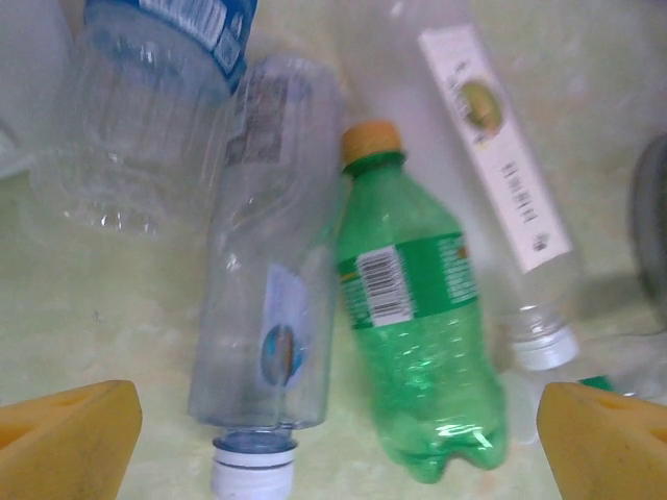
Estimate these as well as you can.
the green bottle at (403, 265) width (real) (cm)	6
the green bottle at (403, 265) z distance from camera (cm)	17
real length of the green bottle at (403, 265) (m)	0.15
